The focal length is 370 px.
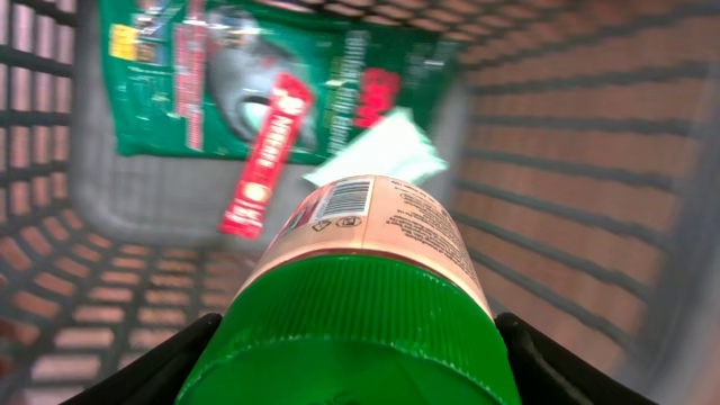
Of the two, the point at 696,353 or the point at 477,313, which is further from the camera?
the point at 696,353

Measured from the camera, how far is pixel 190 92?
284 millimetres

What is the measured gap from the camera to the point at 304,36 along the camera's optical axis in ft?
0.97

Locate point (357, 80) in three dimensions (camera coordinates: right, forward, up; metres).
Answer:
(-0.003, 0.327, 0.110)

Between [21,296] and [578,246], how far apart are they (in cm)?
36.3

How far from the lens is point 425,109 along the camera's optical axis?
365 millimetres

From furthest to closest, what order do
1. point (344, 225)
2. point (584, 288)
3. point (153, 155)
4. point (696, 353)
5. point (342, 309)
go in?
point (153, 155) > point (584, 288) > point (696, 353) > point (344, 225) > point (342, 309)

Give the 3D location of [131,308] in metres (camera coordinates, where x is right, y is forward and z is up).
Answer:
(-0.148, 0.233, -0.068)

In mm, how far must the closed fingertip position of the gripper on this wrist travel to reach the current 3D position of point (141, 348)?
170

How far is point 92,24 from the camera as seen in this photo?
0.890ft

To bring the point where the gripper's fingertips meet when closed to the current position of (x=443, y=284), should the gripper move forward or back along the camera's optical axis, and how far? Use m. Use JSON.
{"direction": "back", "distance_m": 0.020}

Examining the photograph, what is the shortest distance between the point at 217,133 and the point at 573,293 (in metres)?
0.31

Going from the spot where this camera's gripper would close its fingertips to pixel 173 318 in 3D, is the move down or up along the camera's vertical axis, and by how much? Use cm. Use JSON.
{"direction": "down", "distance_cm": 4.1}

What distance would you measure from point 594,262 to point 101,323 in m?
0.33

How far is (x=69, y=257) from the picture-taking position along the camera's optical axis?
10.00 inches

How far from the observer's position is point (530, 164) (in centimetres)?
31.9

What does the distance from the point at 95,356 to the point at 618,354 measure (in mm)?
313

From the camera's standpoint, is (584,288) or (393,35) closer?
(584,288)

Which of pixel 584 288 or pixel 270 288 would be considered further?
pixel 584 288

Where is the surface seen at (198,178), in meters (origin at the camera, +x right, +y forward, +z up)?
(-0.146, 0.326, 0.023)

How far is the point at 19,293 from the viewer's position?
204mm

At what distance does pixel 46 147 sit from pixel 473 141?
362mm

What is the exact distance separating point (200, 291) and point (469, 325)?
0.811 ft

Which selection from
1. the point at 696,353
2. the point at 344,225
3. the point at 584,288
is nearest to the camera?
the point at 344,225

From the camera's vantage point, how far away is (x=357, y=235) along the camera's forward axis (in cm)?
8.2

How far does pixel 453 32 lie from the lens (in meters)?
0.32

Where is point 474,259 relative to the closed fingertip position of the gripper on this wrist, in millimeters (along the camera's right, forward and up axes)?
(114, 271, -22)
